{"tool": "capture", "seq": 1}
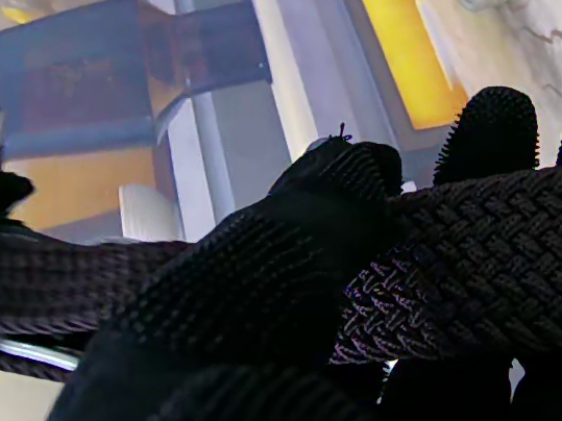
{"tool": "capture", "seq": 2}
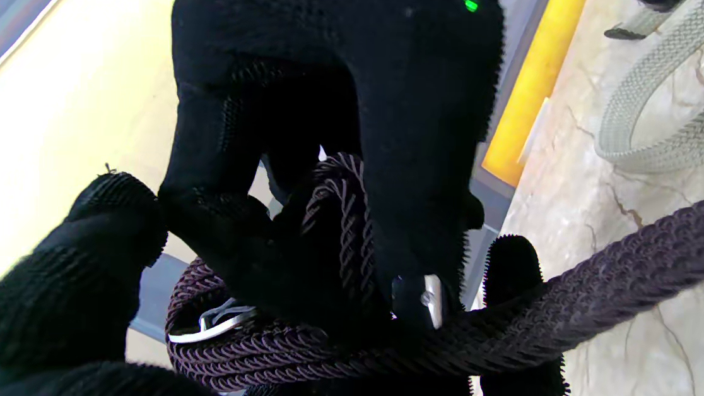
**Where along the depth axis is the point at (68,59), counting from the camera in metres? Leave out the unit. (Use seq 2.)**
0.410

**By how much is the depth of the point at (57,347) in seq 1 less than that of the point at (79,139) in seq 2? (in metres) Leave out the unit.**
0.240

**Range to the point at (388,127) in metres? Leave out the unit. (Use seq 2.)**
0.063

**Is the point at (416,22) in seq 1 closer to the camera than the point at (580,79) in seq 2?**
no

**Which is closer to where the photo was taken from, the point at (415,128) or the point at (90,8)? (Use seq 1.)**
point at (415,128)

